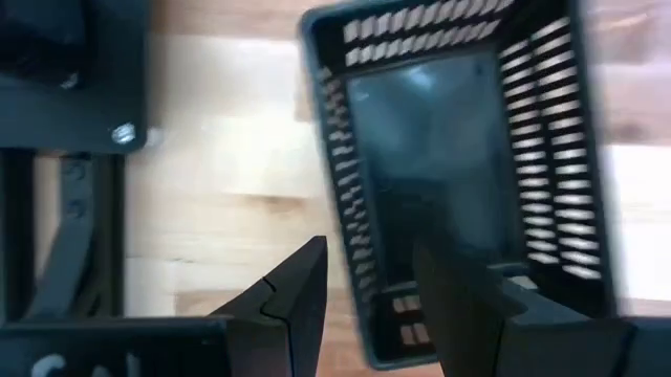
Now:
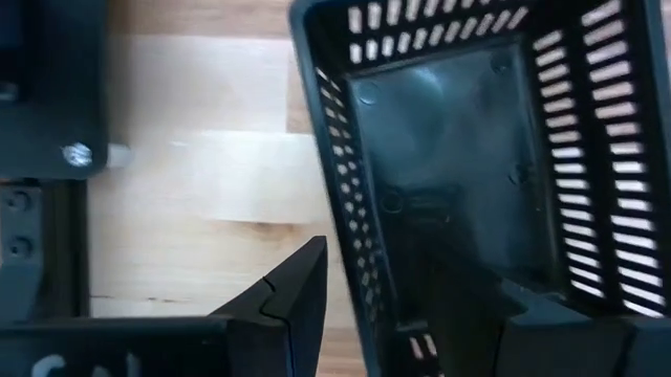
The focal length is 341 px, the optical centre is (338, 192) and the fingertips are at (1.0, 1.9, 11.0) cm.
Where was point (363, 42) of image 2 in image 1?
[358, 46]
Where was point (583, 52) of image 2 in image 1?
[539, 59]
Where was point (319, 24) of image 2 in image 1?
[322, 32]
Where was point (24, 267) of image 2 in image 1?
[77, 227]
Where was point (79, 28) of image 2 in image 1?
[127, 30]
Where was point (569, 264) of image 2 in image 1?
[527, 239]
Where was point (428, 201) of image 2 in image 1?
[415, 185]
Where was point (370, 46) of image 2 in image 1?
[365, 50]
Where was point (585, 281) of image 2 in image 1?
[540, 252]
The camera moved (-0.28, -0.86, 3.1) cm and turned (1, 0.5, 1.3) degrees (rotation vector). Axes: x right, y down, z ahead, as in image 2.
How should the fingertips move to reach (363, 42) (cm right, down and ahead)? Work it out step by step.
Match in image 1: (358, 46)
Lens distortion: small
Corrected for the turn = (358, 46) rotated by (-1, -0.5, -1.3) degrees = (352, 53)
Disparity in x = 352 - 363 = -11 px
Pixels from centre = 352 - 338 = 14 px
Depth = (focal length * move right - pixels from centre * move ahead) / disparity = (341 * (-0.28) - 14 * 3.1) / (-11) = (-95.48 - 43.4) / (-11) = -138.88 / (-11) = 12.6 cm
Right of the camera = (x - centre x) * depth / focal length = (363 - 338) * 12.6 / 341 = 0.9 cm
Down from the camera = (y - centre y) * depth / focal length = (42 - 192) * 12.6 / 341 = -5.5 cm
Offset = (right, down, depth) - fingertips = (0.9, -5.5, 12.6) - (1.0, 1.9, 11.0) = (-0.1, -7.4, 1.6) cm
If I closed now, would that point be between the fingertips? no
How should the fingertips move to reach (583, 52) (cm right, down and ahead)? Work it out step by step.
Match in image 1: (539, 59)
Lens distortion: small
Corrected for the turn = (539, 59) rotated by (-1, -0.5, -1.3) degrees = (531, 62)
Disparity in x = 531 - 583 = -52 px
Pixels from centre = 531 - 338 = 193 px
Depth = (focal length * move right - pixels from centre * move ahead) / disparity = (341 * (-0.28) - 193 * 3.1) / (-52) = (-95.48 - 598.3) / (-52) = -693.78 / (-52) = 13.3 cm
Right of the camera = (x - centre x) * depth / focal length = (583 - 338) * 13.3 / 341 = 9.6 cm
Down from the camera = (y - centre y) * depth / focal length = (52 - 192) * 13.3 / 341 = -5.5 cm
Offset = (right, down, depth) - fingertips = (9.6, -5.5, 13.3) - (1.0, 1.9, 11.0) = (8.6, -7.4, 2.3) cm
If I closed now, would that point be between the fingertips? no
